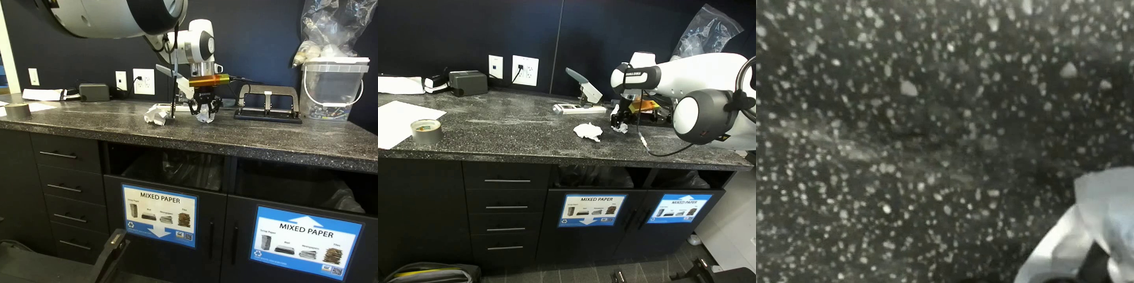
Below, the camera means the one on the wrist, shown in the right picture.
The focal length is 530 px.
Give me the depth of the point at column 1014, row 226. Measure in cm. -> Approximately 16.7 cm.
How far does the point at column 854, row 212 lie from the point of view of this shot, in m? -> The camera is 0.180 m from the point at column 854, row 212.
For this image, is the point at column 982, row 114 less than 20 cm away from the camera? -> Yep.
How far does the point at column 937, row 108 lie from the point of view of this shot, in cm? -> Looks like 16.2 cm.
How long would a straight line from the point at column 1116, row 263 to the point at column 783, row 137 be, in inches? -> Estimated: 4.3 in.
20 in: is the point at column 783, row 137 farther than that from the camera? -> Nope.
